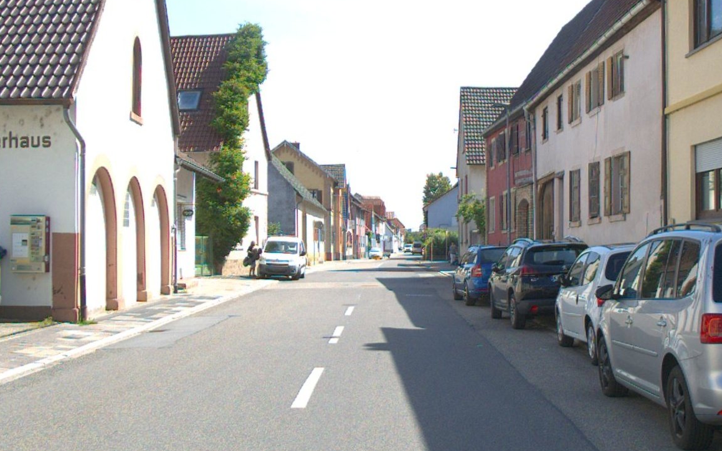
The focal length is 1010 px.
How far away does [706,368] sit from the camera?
7.14 metres

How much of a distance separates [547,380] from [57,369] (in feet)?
20.3

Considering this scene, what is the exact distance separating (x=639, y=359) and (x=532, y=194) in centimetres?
2658

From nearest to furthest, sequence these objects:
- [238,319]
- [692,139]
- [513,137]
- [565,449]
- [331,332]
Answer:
[565,449] → [331,332] → [692,139] → [238,319] → [513,137]

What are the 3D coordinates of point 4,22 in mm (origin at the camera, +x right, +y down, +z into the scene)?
(-7142, -3869, 20404)

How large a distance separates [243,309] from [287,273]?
757 inches

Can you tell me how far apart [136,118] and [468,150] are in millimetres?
36450

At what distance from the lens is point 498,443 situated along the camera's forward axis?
7784mm

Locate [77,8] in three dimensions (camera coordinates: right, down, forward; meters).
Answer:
(-5.76, -4.21, 20.68)

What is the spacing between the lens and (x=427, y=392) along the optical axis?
10329mm

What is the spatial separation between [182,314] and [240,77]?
2565 cm

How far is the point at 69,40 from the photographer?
19.8 m

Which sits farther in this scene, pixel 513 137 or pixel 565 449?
pixel 513 137

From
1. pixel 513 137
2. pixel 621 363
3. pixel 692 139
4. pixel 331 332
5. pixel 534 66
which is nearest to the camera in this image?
pixel 621 363

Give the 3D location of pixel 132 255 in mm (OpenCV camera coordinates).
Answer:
(-5719, 728, 25341)

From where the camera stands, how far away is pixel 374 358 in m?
13.2

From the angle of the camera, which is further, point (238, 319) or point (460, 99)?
point (460, 99)

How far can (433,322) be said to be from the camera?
64.2 ft

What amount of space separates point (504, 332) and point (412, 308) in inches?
255

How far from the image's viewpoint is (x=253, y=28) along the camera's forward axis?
48.6m

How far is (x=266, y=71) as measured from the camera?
48.9 meters

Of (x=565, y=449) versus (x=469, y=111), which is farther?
(x=469, y=111)

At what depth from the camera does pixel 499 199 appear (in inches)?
1716
